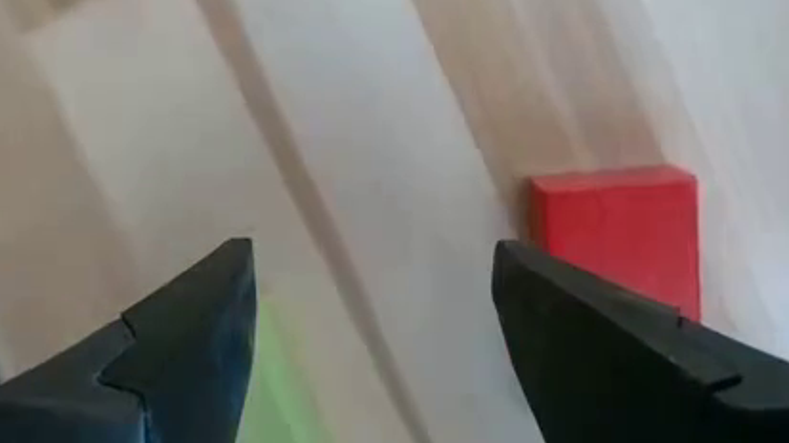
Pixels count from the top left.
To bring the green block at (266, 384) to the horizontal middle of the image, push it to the right.
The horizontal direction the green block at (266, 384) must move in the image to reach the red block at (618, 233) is right.
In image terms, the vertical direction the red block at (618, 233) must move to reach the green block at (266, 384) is down.
